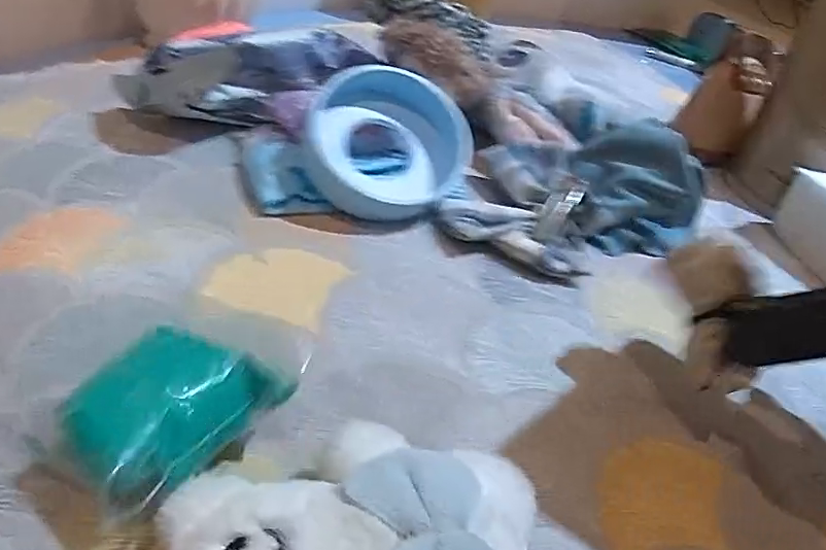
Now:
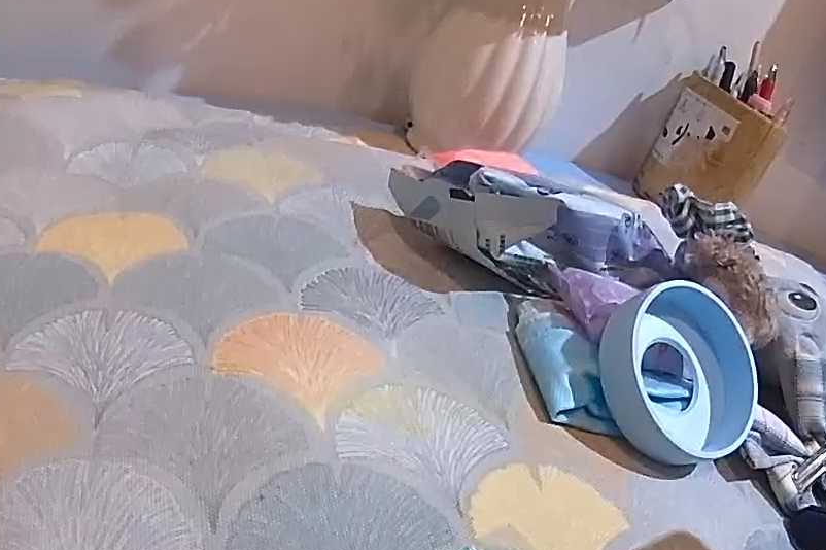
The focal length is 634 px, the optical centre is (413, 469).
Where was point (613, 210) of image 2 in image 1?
[303, 33]
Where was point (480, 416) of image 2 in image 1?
[207, 231]
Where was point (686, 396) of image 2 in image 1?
[402, 163]
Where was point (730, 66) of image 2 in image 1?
out of view
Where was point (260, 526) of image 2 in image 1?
[36, 362]
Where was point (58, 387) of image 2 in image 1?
out of view
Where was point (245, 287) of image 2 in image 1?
[10, 209]
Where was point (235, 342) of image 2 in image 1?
[6, 249]
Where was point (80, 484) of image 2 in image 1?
out of view
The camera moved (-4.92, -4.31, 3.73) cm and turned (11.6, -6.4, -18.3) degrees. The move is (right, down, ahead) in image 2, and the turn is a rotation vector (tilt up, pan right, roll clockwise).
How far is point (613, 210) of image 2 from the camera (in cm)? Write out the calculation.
Same point in image 1: (303, 33)
Lens distortion: too large to triangulate
Estimated depth ≈ 24.7 cm
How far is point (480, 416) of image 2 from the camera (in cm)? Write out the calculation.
Same point in image 1: (207, 231)
Lens distortion: too large to triangulate
Estimated depth ≈ 20.3 cm
